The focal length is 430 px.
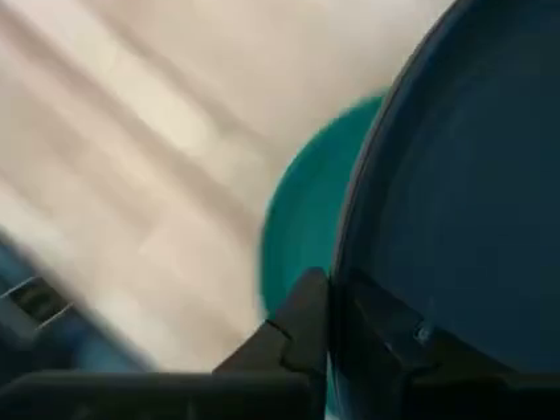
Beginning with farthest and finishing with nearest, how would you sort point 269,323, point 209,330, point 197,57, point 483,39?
1. point 209,330
2. point 197,57
3. point 483,39
4. point 269,323

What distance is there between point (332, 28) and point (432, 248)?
0.199 metres

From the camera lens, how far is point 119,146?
34.0cm

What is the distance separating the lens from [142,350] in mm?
401

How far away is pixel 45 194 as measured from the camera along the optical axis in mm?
376

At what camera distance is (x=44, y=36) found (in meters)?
0.329

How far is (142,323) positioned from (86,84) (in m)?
0.209

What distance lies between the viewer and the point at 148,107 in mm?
323

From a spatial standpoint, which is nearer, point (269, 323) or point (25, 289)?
point (269, 323)

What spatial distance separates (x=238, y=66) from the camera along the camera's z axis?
0.295 m

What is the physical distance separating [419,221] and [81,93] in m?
0.307

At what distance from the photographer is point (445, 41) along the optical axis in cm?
9.6

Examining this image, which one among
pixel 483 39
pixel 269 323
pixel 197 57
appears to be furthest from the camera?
pixel 197 57

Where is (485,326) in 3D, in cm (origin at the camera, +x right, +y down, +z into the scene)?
(6.1, 3.4, 12.5)

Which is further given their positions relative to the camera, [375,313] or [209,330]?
[209,330]

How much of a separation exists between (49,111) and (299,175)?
21.6 cm

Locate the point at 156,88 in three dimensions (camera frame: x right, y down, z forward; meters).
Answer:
(-0.090, -0.089, 0.316)

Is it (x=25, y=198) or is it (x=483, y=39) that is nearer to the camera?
(x=483, y=39)

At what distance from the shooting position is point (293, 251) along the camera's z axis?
0.991 ft

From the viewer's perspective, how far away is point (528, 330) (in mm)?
129

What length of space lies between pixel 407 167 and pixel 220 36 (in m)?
0.223

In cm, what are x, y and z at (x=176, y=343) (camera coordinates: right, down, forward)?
(-9.2, 12.0, 38.6)

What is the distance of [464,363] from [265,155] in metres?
0.259
